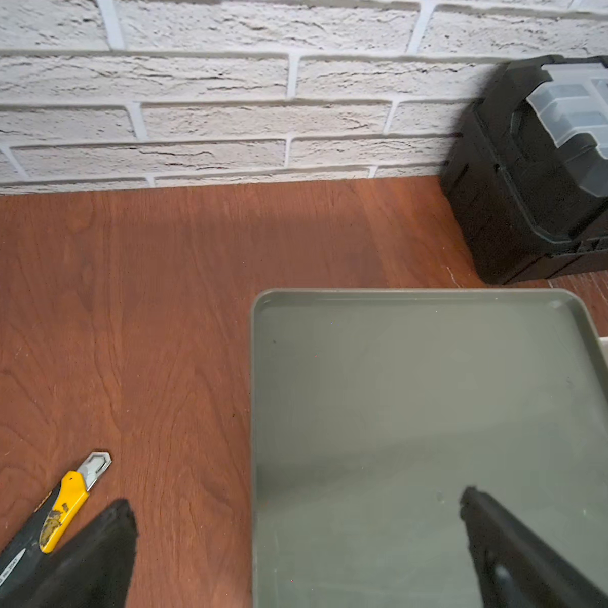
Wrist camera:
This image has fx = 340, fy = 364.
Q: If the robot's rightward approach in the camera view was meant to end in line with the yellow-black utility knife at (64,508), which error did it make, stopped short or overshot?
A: Overshot
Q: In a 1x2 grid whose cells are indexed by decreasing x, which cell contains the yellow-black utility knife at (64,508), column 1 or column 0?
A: Column 1
